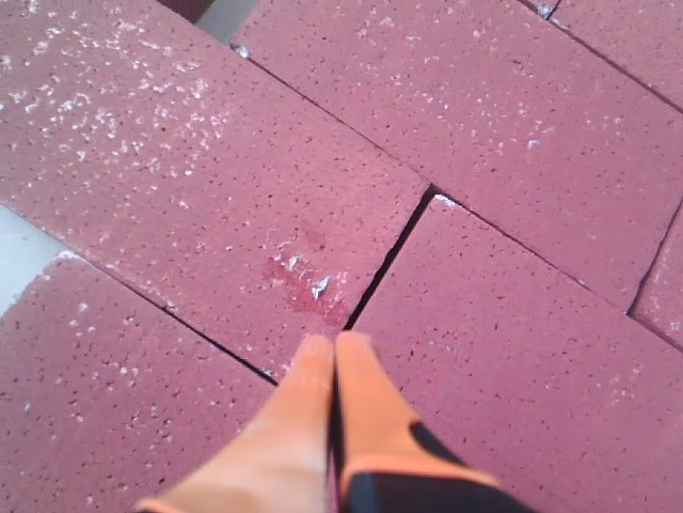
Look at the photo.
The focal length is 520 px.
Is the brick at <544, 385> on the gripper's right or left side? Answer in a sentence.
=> With the gripper as reference, the brick at <544, 385> sits to the right.
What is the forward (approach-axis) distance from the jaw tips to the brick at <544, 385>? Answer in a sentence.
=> The forward distance from the fingertips along the tool axis to the brick at <544, 385> is 105 mm.
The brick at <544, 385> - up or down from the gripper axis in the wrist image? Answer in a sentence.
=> Going by the hand-eye camera, the hand must shift toward the brick at <544, 385> down.
